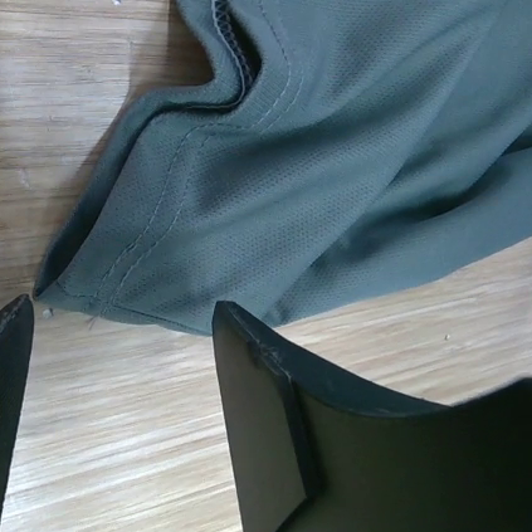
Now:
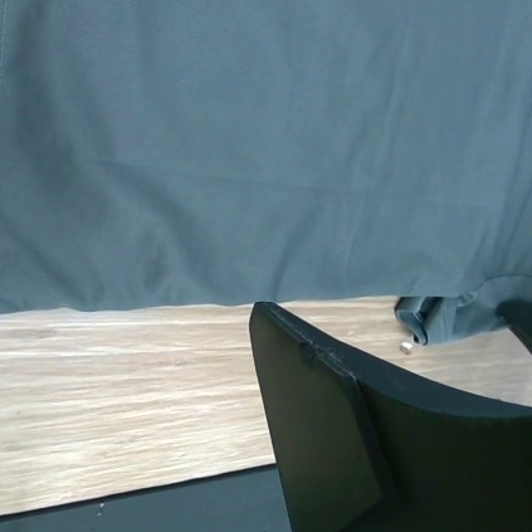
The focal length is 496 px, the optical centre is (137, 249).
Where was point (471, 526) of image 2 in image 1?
on the gripper
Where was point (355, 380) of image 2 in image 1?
on the gripper
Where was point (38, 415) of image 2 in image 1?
out of view
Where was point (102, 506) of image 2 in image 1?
out of view
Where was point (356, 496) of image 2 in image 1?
on the gripper
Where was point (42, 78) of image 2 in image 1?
out of view
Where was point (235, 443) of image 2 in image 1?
out of view
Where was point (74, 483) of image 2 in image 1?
out of view
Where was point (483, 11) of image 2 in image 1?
out of view
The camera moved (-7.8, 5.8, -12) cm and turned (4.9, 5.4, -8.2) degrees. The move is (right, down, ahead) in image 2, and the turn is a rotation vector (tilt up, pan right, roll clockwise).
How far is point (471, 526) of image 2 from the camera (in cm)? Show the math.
In image 1: it moves with the camera, so can't triangulate
Depth ≈ 6.1 cm
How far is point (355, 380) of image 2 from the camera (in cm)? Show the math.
In image 1: it moves with the camera, so can't triangulate
Depth ≈ 8.6 cm
